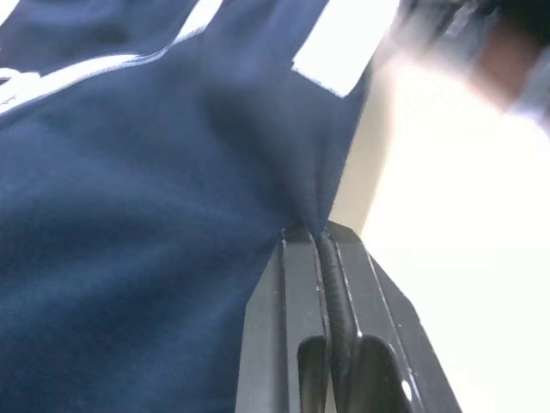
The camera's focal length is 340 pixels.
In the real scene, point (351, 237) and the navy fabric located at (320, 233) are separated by 1.0 cm, point to point.
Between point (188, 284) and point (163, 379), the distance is 2.3 cm.
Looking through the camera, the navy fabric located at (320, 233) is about 9.0 cm away.
